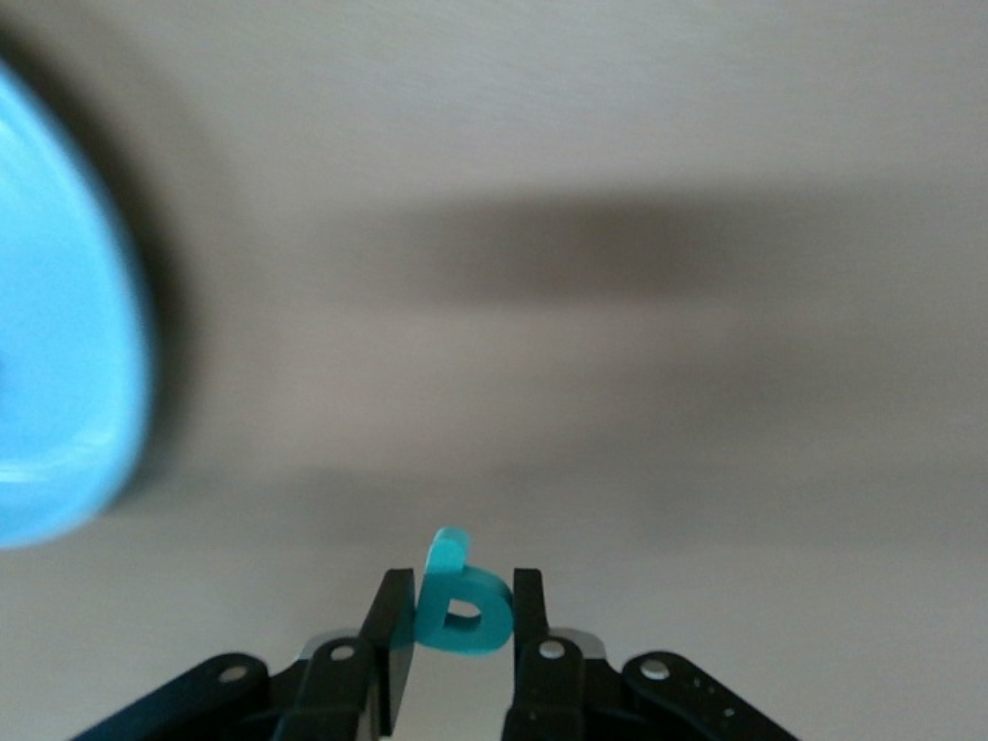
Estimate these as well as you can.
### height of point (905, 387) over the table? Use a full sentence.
Measured up from the table, point (905, 387) is at 0.0 inches.

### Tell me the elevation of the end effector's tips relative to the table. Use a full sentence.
The tool tip's height over the table is 2.0 inches.

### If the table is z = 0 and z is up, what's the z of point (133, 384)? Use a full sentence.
Point (133, 384) is 1.1 inches above the table.

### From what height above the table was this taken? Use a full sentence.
The lens's height over the table is 6.9 inches.

